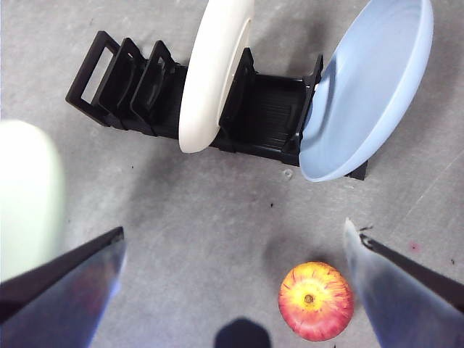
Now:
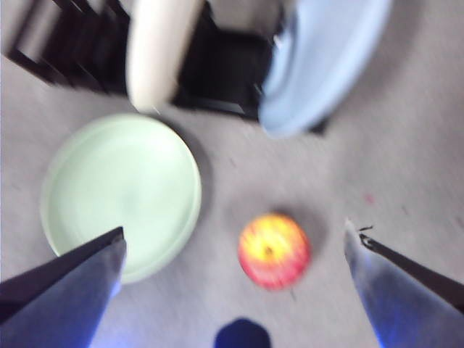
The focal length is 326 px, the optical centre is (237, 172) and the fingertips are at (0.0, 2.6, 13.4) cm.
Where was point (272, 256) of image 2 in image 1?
[313, 304]
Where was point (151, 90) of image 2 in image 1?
[196, 132]
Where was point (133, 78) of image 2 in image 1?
[180, 121]
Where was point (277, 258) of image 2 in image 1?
[318, 306]
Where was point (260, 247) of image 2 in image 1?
[300, 294]
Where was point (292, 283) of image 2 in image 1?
[334, 334]
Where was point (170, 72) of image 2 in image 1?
[214, 118]
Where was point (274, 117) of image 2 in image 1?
[312, 160]
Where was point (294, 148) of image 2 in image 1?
[334, 193]
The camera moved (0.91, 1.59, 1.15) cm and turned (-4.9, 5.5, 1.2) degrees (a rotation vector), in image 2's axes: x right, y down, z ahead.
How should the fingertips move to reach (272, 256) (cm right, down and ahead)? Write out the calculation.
In image 1: (313, 304)
Lens distortion: small
Corrected for the turn = (313, 304) rotated by (4.9, -5.5, -1.2) degrees = (281, 269)
Disparity in y = 269 - 256 = 13 px
Pixels from centre = 269 - 172 = 97 px
Depth = (focal length · move down - pixels from centre · move ahead) / disparity = (326 · 1.59 - 97 · 1.15) / 13 = (518.34 - 111.55) / 13 = 406.79 / 13 = 31.3 cm
Right of the camera = (x - centre x) · depth / focal length = (272 - 237) · 31.3 / 326 = 3.4 cm
Down from the camera = (y - centre y) · depth / focal length = (256 - 172) · 31.3 / 326 = 8.1 cm
From the fingertips = (right, down, depth) - fingertips = (3.4, 8.1, 31.3) - (0.0, 2.6, 13.4) = (3.4, 5.5, 17.9) cm
If I closed now, would that point be between the fingertips? no
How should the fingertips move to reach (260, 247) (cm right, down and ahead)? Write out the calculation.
In image 1: (300, 294)
Lens distortion: small, but the parallax is too slight for a reliable depth
Estimated depth ≈ 30.7 cm
Right of the camera = (x - centre x) · depth / focal length = (260 - 237) · 30.7 / 326 = 2.2 cm
Down from the camera = (y - centre y) · depth / focal length = (247 - 172) · 30.7 / 326 = 7.1 cm
From the fingertips = (right, down, depth) - fingertips = (2.2, 7.1, 30.7) - (0.0, 2.6, 13.4) = (2.2, 4.5, 17.3) cm
If I closed now, would that point be between the fingertips? no
